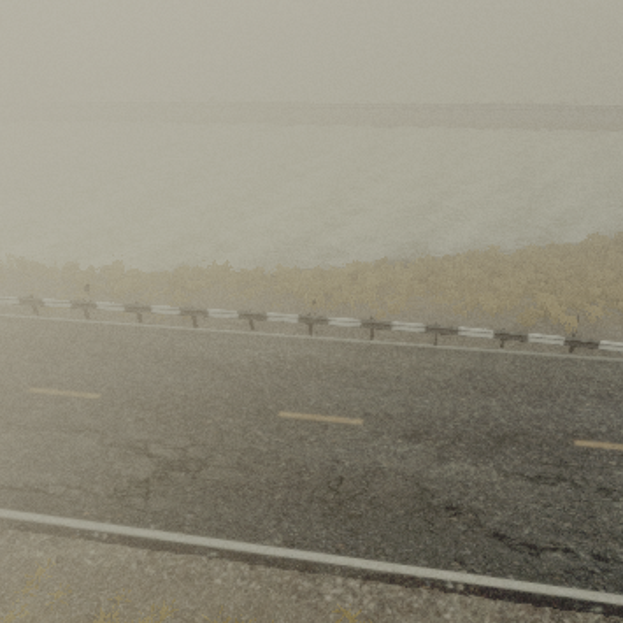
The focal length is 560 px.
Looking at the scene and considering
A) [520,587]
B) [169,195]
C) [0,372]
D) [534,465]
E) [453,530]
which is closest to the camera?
[520,587]

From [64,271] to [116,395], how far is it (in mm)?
9287

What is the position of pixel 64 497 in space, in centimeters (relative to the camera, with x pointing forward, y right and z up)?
(1406, -545, -401)

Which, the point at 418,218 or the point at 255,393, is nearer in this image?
the point at 255,393

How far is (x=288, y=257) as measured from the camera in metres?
24.6

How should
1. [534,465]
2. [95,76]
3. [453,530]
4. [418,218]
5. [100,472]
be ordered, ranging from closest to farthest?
[453,530] → [534,465] → [100,472] → [418,218] → [95,76]

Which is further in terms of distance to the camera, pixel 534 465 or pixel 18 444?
pixel 18 444

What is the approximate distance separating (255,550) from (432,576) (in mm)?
3572

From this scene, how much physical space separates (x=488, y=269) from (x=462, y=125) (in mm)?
24003

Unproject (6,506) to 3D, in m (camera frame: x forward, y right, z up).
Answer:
(14.08, -6.67, -4.16)

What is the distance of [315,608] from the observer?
11.4 m

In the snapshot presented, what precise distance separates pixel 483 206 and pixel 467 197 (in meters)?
1.49

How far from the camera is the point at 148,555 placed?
501 inches

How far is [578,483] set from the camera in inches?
493

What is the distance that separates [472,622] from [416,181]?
2523cm

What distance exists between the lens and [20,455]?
15274 millimetres

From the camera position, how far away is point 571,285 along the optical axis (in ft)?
64.0

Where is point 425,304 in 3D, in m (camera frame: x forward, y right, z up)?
(19.71, 4.11, 0.35)

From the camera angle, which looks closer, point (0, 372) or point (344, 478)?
point (344, 478)
